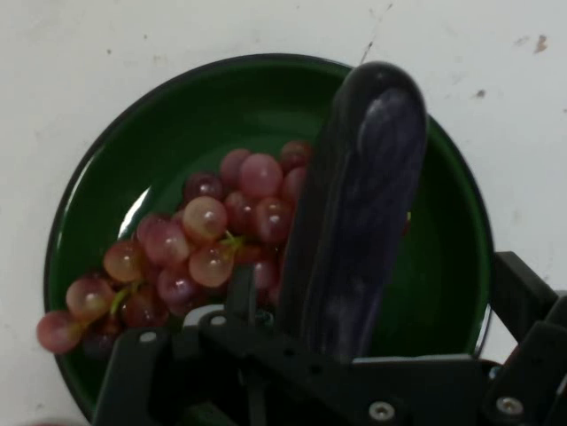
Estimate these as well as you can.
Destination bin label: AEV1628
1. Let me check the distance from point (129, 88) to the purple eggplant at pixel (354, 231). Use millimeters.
201
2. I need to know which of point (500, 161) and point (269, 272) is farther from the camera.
point (500, 161)
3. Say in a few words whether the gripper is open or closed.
Open, around a dark object
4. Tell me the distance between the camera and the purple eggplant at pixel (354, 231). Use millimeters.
196
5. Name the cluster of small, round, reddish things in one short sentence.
It is a bunch of grapes.
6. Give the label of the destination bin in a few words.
Bin AEV1628
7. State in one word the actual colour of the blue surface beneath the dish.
White
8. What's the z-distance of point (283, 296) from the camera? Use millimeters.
218
